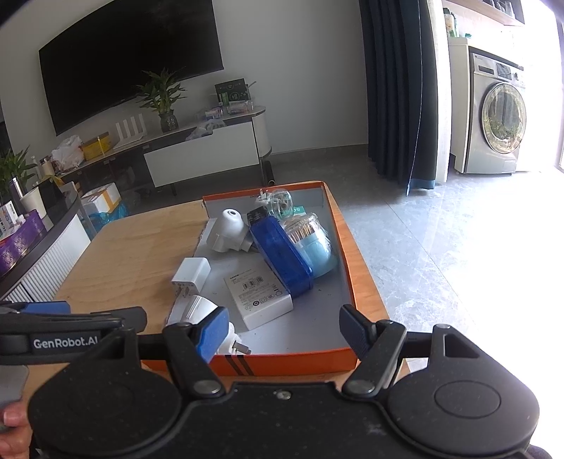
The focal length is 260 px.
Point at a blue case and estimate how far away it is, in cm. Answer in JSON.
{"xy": [282, 258], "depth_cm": 28.1}
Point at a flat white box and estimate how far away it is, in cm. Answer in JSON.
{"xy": [258, 292], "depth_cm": 29.3}
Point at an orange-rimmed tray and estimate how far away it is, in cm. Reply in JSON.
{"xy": [330, 300], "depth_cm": 30.1}
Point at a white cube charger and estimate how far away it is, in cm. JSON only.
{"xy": [191, 272], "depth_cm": 33.8}
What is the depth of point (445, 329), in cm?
8.1
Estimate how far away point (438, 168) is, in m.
1.166
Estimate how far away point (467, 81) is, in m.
0.985
